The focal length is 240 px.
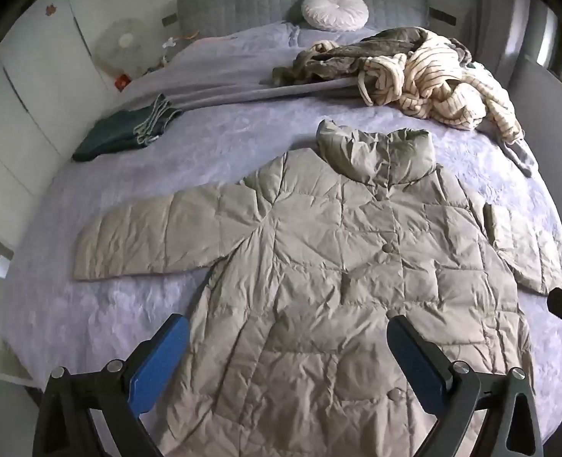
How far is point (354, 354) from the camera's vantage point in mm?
232

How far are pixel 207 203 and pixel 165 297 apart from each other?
0.170m

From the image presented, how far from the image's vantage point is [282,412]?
0.210m

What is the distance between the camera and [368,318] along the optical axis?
0.853 feet

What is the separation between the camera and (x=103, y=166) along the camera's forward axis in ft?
1.778

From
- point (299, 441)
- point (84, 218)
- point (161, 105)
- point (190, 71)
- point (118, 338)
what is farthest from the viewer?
point (190, 71)

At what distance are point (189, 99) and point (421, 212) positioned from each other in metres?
0.734

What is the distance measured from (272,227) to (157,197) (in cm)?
24.7

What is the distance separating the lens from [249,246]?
34.0cm

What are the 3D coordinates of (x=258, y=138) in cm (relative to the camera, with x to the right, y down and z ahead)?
(-5.0, -20.0, 50.1)

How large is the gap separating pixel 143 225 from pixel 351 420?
43.3cm

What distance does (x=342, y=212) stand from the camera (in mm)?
368

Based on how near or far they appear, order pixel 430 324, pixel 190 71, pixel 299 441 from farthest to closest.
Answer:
1. pixel 190 71
2. pixel 430 324
3. pixel 299 441

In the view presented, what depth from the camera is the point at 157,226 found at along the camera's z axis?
14.62 inches

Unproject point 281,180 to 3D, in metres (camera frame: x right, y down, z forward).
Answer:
(0.001, -0.080, 0.391)

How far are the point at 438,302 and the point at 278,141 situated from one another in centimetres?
42.6

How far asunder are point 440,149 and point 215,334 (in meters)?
0.581

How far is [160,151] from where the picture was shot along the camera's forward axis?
0.529m

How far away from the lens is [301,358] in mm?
245

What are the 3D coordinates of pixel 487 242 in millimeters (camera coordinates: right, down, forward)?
(354, 15, 292)

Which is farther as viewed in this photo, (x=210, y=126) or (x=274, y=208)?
(x=210, y=126)

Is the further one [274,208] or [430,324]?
[274,208]
